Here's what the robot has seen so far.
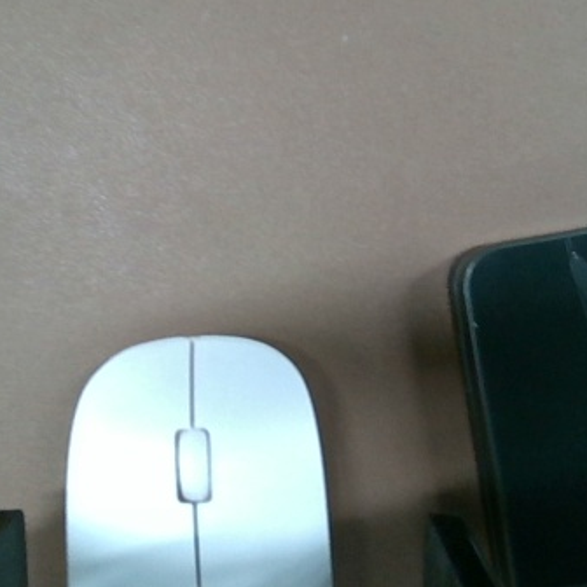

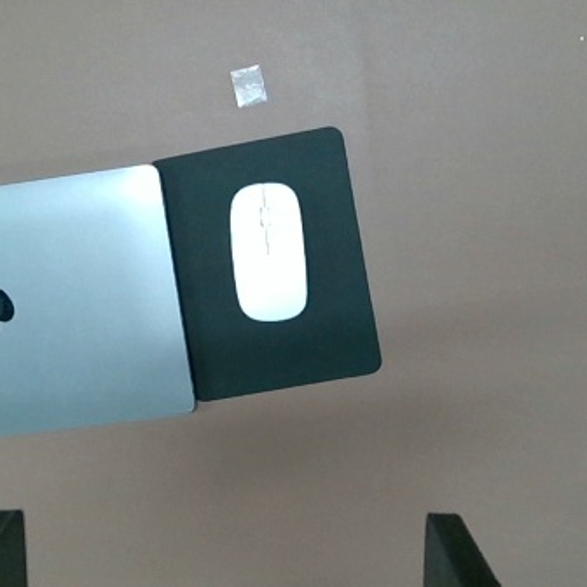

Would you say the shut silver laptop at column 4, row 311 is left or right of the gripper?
Left.
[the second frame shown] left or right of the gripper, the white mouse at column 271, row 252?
Right, as far as I can tell.
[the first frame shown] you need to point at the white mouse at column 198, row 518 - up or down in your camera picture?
Direction: up.
